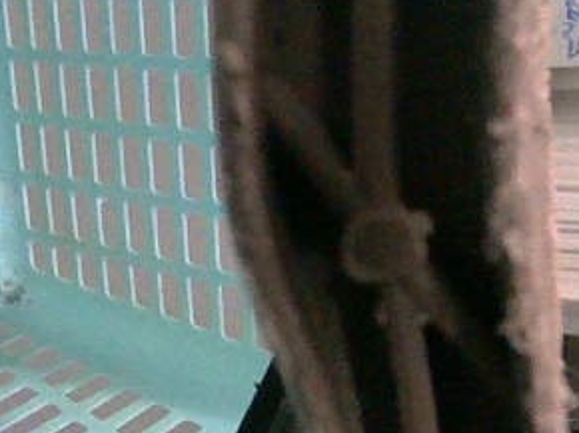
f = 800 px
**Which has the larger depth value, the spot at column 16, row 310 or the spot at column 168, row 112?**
Farther: the spot at column 16, row 310

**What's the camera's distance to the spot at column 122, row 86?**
The depth is 0.291 meters.

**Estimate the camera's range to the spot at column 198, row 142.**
0.278 meters or so.

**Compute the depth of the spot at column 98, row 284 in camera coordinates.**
That's 0.331 meters.

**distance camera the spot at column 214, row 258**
Estimated at 0.289 meters.

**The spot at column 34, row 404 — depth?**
I'd estimate 0.309 meters.

